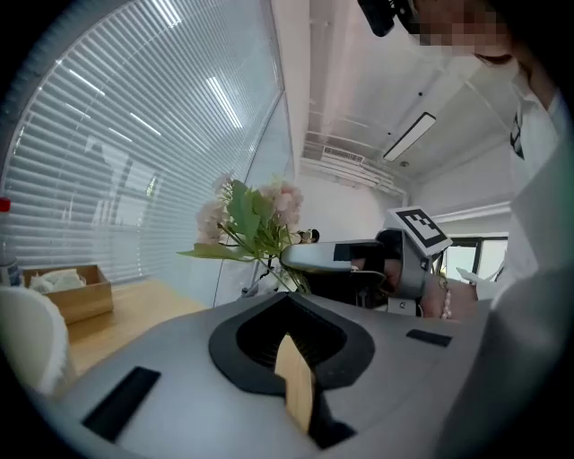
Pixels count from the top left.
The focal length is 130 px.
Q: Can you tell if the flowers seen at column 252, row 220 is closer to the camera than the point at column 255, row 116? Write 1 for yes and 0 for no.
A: 1
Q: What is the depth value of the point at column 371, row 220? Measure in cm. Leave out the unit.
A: 307.0
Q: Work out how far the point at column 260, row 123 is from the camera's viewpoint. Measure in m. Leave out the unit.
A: 0.899
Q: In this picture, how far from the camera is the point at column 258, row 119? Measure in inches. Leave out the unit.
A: 33.8
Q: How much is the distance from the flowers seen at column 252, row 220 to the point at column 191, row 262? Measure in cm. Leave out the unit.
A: 72.0
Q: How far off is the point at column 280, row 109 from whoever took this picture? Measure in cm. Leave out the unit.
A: 110.9
